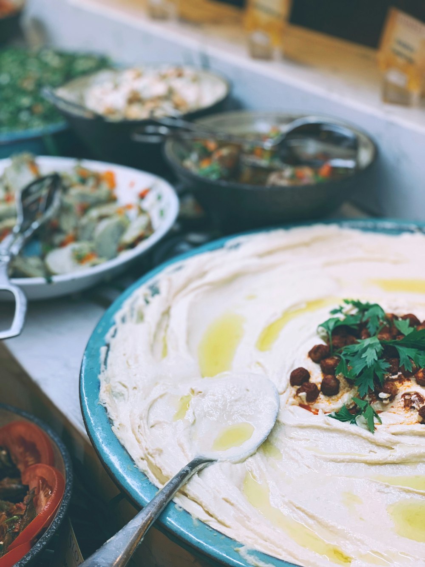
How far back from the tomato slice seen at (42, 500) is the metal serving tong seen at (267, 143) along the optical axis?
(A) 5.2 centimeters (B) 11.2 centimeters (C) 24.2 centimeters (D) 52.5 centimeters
C
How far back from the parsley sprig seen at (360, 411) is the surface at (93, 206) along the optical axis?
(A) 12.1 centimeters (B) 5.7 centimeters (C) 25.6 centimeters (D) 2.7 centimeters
C
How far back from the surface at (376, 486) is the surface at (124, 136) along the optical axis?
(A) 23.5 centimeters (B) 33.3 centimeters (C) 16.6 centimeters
B
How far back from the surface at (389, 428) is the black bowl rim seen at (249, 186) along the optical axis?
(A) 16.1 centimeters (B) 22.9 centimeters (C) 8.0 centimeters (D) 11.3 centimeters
A
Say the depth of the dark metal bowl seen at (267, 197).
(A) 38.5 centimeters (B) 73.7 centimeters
B
